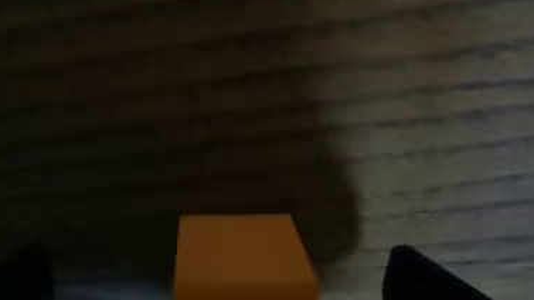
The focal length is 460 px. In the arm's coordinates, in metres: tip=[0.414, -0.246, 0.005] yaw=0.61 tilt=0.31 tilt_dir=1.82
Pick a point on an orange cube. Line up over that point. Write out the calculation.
Orange cube: pixel (245, 280)
Spot straight below the gripper: (213, 272)
Offset right in the picture ~ 0.005 m
Offset up in the picture ~ 0.005 m
Picture right, in the arm's axes = (cos(yaw), sin(yaw)) = (cos(0.61), sin(0.61)) = (0.820, 0.573)
Picture up, in the arm's axes = (-sin(yaw), cos(yaw)) = (-0.573, 0.820)
Move = offset right * picture right + offset up * picture up = 0.005 * (0.820, 0.573) + 0.005 * (-0.573, 0.820) = (0.001, 0.007) m
Target = tip + move = (0.414, -0.246) + (0.001, 0.007) = (0.415, -0.239) m
Distance to move = sqrt(0.001**2 + 0.007**2) = 0.007 m
Lined up to begin with (within 0.02 m)? 0.007 < 0.02, so yes
